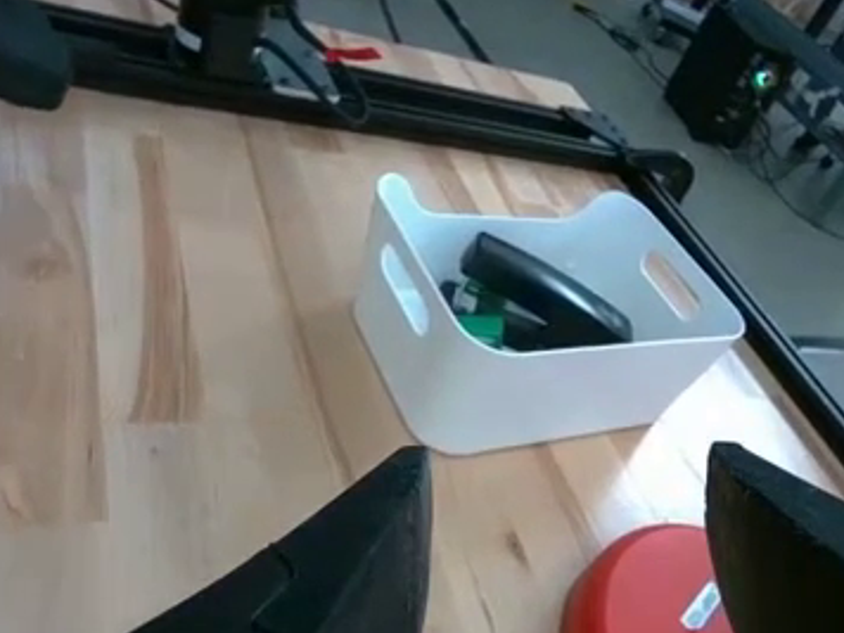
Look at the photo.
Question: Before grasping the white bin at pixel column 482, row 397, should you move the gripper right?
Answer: no

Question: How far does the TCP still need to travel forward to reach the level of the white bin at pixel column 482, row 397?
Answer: 23.6 cm

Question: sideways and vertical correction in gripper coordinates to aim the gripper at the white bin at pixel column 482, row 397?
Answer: 2.5 cm left and 8.9 cm down

